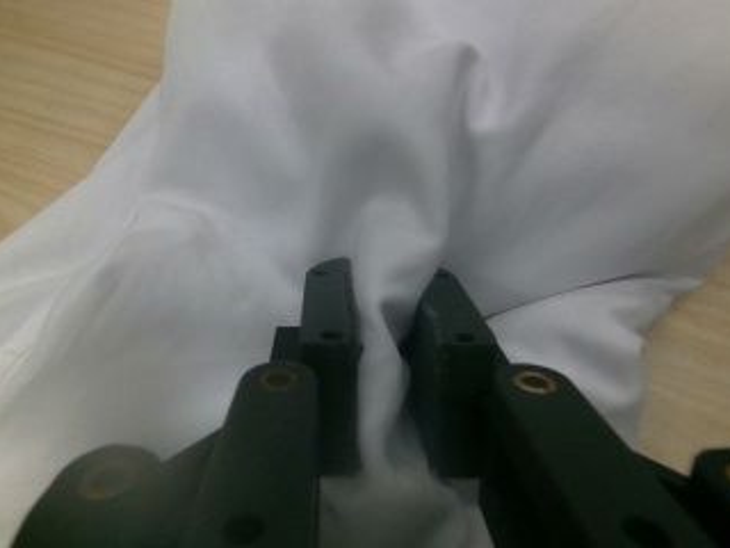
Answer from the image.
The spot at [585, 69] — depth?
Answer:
0.098m
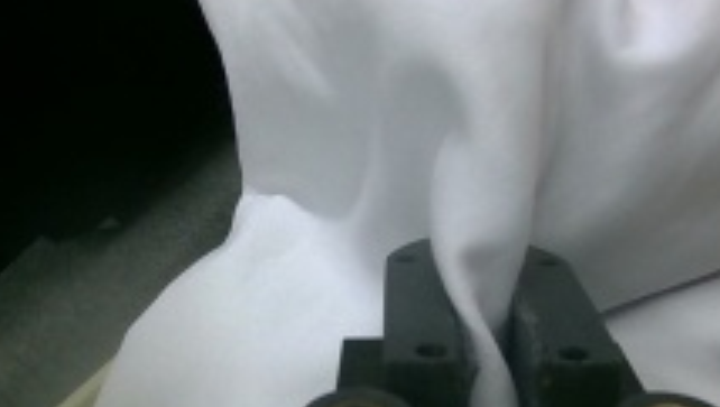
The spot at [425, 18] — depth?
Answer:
0.099m
